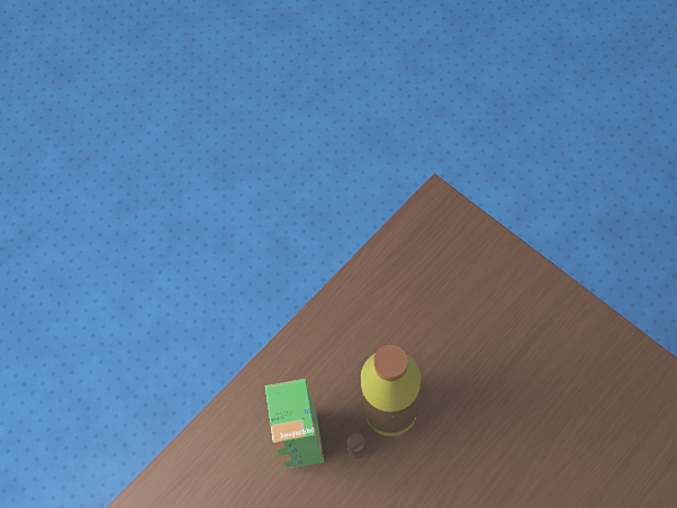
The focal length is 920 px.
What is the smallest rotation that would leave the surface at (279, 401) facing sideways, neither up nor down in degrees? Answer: 90°
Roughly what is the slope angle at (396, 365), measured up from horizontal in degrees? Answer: 0°
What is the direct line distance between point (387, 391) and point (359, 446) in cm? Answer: 11 cm
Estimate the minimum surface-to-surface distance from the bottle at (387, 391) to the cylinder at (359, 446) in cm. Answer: 2 cm
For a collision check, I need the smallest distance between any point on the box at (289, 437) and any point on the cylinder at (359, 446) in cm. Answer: 3 cm
